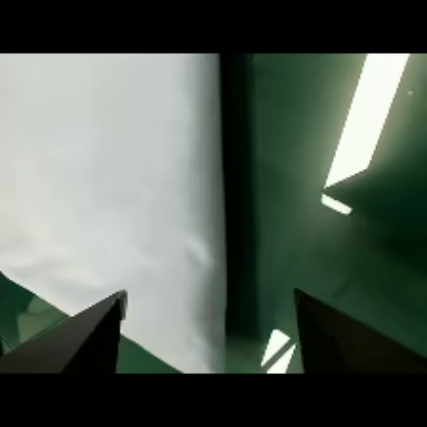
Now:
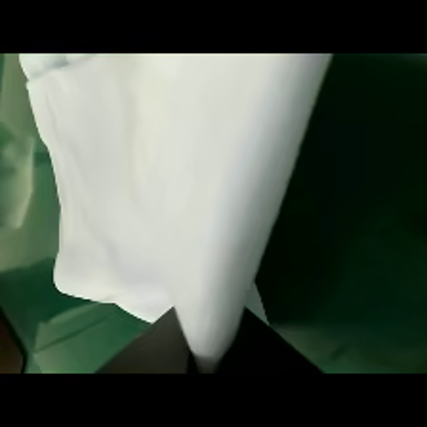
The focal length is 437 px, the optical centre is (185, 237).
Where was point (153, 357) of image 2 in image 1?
on the gripper
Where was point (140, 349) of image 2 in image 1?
on the gripper
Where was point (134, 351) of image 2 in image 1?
on the gripper
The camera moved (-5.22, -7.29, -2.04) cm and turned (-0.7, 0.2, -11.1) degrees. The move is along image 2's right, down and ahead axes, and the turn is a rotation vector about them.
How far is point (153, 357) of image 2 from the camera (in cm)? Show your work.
Match in image 1: it moves with the camera, so can't triangulate
Depth by eye ≈ 11.2 cm
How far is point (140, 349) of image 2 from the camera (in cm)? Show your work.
Match in image 1: it moves with the camera, so can't triangulate
Depth by eye ≈ 11.8 cm
